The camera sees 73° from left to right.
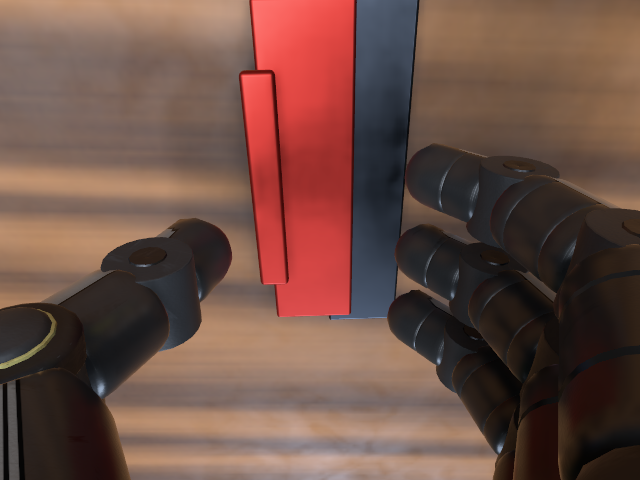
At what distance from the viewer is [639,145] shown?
194 millimetres

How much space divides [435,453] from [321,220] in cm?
20.1

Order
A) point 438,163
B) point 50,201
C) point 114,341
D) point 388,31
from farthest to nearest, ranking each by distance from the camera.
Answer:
1. point 50,201
2. point 388,31
3. point 438,163
4. point 114,341

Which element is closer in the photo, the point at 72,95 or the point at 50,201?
the point at 72,95

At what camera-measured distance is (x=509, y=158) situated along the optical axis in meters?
0.128

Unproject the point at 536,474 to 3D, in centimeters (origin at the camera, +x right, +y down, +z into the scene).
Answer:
(3.9, 4.2, 7.7)

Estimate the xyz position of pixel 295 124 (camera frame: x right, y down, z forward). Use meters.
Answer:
(-0.010, -0.048, 0.180)

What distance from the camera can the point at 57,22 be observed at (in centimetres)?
16.4

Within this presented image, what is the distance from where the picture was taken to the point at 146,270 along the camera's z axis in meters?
0.121

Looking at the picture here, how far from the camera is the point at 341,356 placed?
252mm

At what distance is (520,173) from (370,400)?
19.6 centimetres

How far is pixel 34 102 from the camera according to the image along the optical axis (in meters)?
0.178

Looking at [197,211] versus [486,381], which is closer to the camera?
[486,381]

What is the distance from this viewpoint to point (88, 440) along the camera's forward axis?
0.250 feet

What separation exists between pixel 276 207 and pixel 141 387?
152 mm

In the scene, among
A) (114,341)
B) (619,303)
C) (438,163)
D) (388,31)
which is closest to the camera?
(619,303)

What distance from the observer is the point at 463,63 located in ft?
0.574

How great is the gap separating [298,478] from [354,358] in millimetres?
121

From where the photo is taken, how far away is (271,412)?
0.273 m

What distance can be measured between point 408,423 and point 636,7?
0.249m

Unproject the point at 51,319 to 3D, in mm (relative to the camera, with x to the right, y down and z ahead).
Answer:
(-61, 18, 98)

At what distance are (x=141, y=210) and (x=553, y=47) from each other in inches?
7.56
